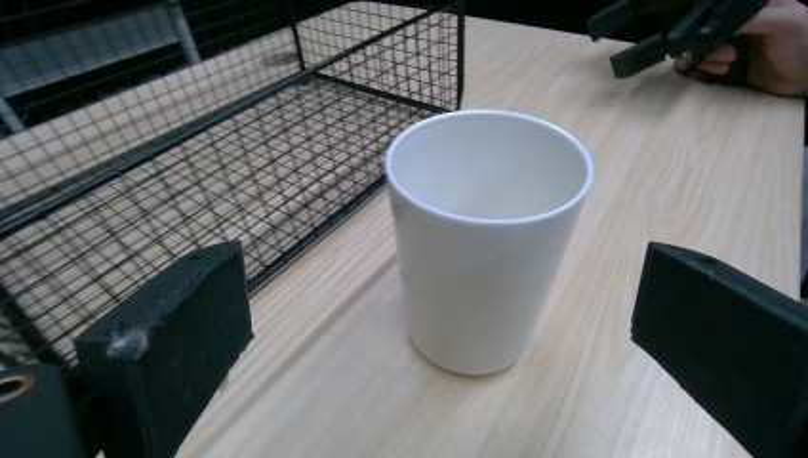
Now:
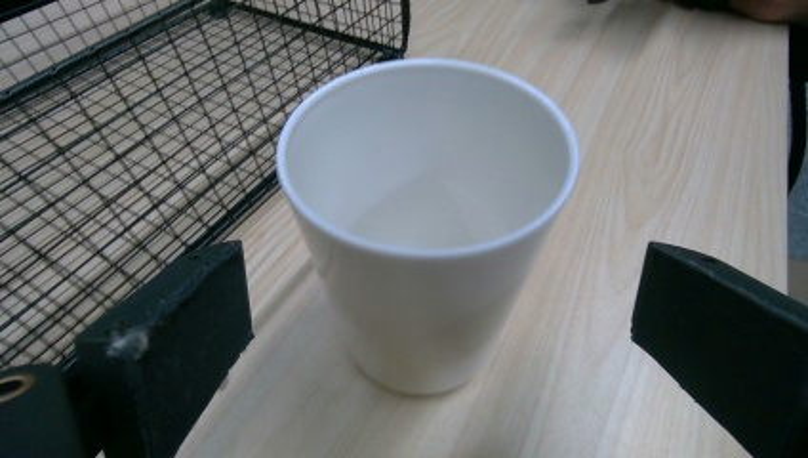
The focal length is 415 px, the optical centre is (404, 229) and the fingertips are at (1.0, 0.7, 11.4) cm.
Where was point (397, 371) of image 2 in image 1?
[451, 351]
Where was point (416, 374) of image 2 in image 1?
[466, 355]
